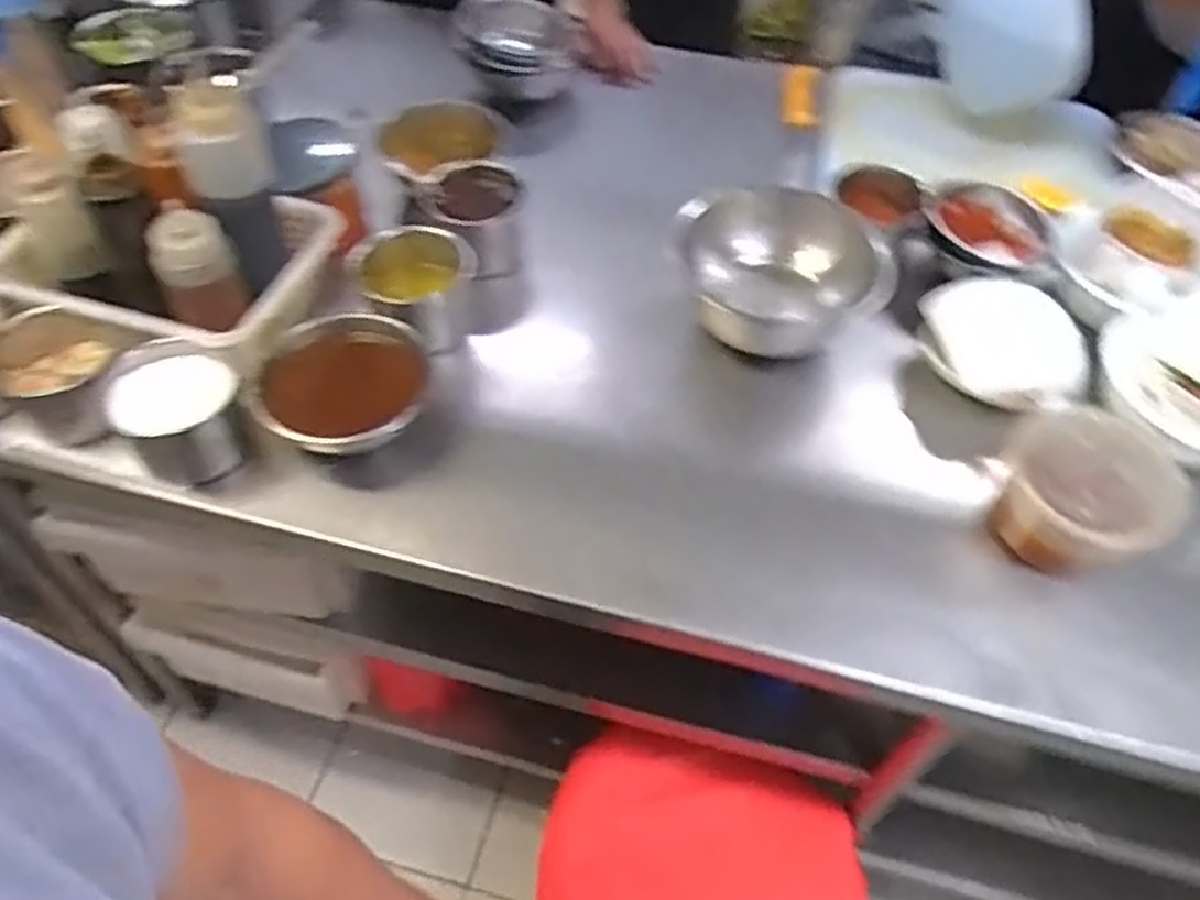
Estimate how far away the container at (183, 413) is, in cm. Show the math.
Opposite edges: (174, 338), (174, 483)
True size ≈ 14.4 cm
Apparent size = 483 - 338 = 145 px
Focal length ≈ 880 px
Distance from the camera = focal length × true size / apparent size = 880 × 14.4 / 145 = 87.4 cm
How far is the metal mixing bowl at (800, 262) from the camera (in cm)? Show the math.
Opposite edges: (685, 272), (899, 274)
True size ≈ 24.4 cm
Apparent size = √((899 - 685)² + (274 - 272)²) = 214 px
Distance from the camera = focal length × true size / apparent size = 880 × 24.4 / 214 = 100.3 cm
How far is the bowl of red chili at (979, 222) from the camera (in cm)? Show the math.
Opposite edges: (928, 228), (1050, 228)
True size ≈ 14.8 cm
Apparent size = 1050 - 928 = 122 px
Distance from the camera = focal length × true size / apparent size = 880 × 14.8 / 122 = 106.8 cm
